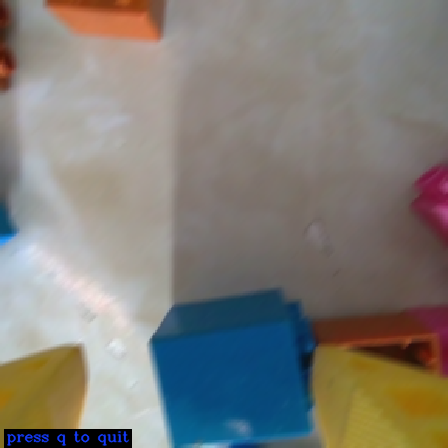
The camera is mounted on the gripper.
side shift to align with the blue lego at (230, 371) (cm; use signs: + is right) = 0.8
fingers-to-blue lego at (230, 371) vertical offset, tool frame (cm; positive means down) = 0.7
